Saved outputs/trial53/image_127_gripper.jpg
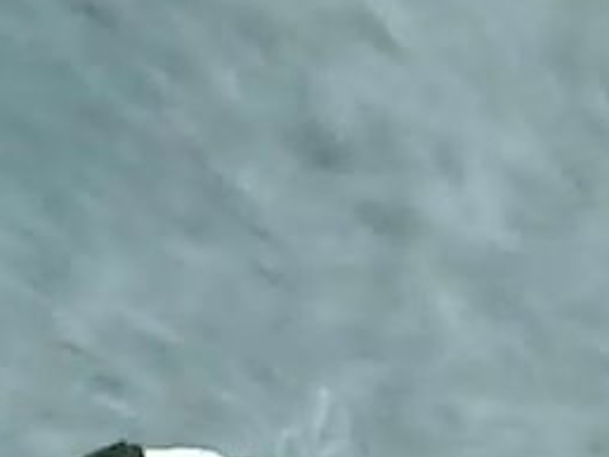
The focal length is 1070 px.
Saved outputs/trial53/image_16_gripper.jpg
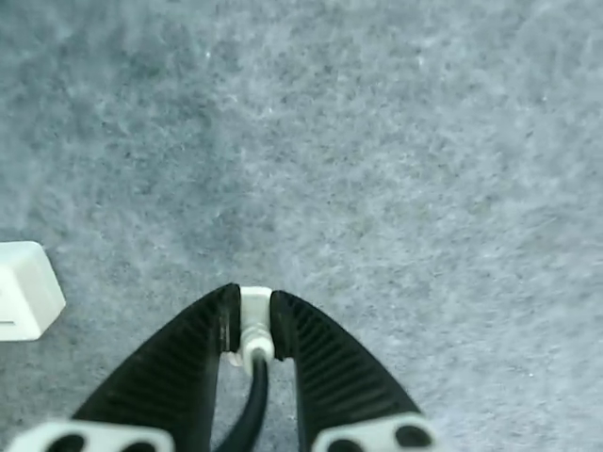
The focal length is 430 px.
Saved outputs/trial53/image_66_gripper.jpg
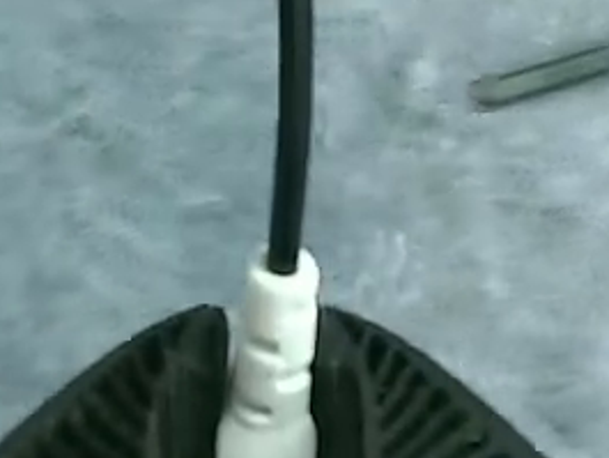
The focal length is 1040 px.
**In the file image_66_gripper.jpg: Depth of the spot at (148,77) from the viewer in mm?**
Maybe 191 mm.

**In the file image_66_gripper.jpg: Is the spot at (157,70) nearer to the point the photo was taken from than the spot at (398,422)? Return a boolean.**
False

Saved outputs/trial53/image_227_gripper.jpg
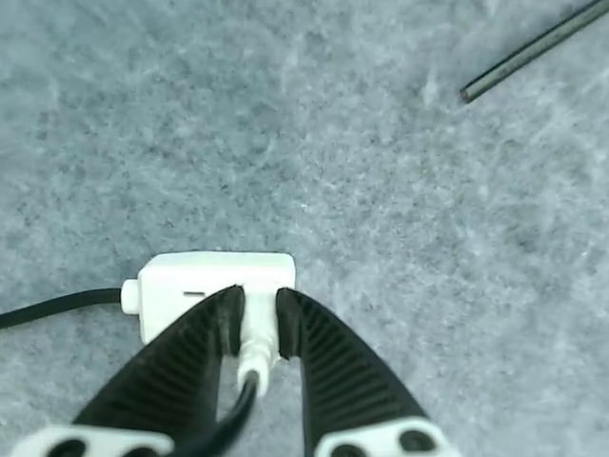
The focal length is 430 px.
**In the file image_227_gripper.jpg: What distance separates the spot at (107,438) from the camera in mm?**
It's roughly 71 mm from the lens.

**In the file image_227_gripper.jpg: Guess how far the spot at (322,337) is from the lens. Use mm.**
Its depth is about 110 mm.

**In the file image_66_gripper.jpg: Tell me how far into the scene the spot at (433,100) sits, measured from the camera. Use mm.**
It's 192 mm away.

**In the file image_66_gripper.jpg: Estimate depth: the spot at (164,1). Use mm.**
Depth: 194 mm.

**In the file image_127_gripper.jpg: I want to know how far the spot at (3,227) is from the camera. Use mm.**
Estimated at 247 mm.

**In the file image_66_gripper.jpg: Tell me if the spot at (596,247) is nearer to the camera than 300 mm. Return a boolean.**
True

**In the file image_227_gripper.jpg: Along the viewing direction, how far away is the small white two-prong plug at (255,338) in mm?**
Approximately 119 mm.

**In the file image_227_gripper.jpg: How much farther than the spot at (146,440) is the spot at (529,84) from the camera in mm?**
The spot at (529,84) is farther by 107 mm.

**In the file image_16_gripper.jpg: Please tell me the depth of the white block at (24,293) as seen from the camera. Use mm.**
Looks like 174 mm.

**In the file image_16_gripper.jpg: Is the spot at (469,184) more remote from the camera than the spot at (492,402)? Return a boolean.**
False

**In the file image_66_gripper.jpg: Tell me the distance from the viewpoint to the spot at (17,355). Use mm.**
I'd estimate 179 mm.

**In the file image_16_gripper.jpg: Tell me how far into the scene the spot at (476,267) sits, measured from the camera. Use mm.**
Roughly 177 mm.

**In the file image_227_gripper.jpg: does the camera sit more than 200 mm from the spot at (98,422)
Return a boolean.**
False

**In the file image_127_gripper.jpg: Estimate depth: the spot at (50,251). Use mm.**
I'd estimate 245 mm.

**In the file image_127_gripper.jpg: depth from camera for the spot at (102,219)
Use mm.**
About 244 mm.

